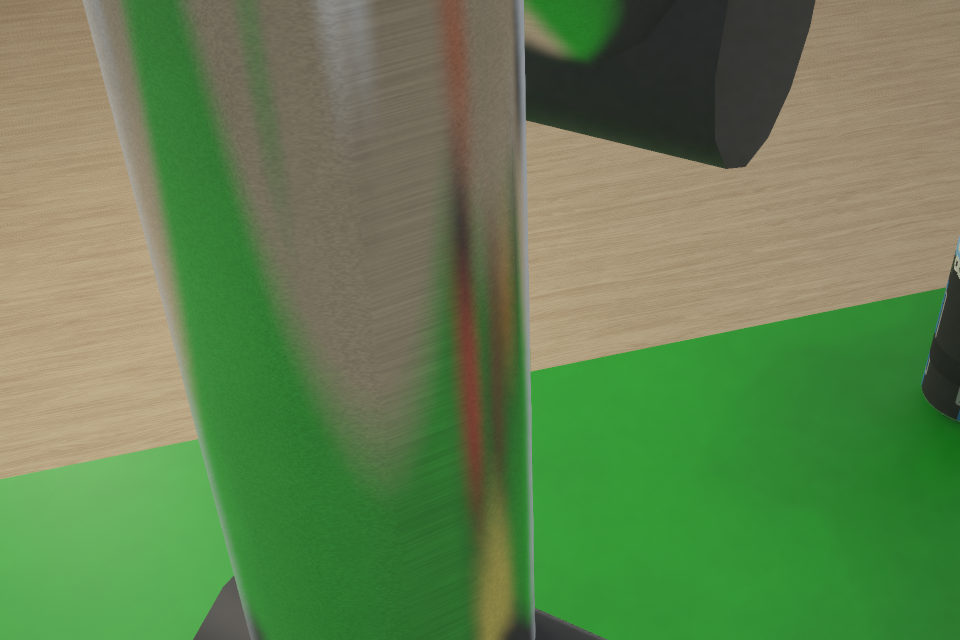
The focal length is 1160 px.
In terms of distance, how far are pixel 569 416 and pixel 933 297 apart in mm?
251

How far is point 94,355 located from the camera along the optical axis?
1.73m

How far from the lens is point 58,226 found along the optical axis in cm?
201.8

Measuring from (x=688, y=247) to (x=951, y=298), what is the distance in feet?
4.34

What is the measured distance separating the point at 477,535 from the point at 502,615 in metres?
0.04

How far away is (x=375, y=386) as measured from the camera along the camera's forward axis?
0.23m

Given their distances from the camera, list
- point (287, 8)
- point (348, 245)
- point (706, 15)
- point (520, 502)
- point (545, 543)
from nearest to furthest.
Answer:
point (287, 8) → point (348, 245) → point (520, 502) → point (706, 15) → point (545, 543)

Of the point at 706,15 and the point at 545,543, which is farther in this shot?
the point at 545,543

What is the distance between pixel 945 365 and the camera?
0.61 metres

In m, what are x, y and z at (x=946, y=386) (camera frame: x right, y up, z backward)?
(0.246, -0.035, -0.614)

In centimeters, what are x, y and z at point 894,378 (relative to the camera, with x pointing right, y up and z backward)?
(23.3, -3.3, -65.5)

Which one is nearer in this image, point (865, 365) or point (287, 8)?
point (287, 8)

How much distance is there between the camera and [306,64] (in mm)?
185

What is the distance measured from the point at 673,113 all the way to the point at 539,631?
6.46 inches

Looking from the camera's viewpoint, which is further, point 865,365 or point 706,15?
point 865,365

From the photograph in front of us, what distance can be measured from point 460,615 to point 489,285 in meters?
0.09

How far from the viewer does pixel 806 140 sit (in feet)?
7.16

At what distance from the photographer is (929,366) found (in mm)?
626

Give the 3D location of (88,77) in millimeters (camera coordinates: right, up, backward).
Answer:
(-840, 521, -2498)

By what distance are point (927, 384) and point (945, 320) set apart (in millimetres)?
44

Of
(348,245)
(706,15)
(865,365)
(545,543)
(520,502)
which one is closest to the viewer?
(348,245)

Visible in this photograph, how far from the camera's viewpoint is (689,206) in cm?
200.9

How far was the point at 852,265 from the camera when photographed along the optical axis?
6.081 ft
